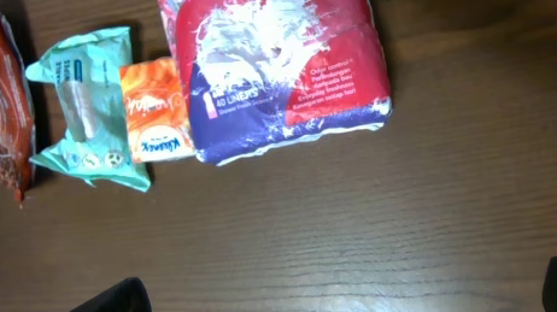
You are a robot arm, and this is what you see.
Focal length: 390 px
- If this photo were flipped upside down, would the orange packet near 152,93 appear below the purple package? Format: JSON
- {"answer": "no"}
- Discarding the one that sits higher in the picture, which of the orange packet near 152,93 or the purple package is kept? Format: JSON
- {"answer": "the orange packet"}
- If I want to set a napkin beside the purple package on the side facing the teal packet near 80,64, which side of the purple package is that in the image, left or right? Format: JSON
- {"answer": "left"}
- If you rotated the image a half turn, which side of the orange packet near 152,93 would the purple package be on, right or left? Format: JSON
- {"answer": "left"}
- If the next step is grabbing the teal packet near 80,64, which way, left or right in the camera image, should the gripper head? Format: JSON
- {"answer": "left"}
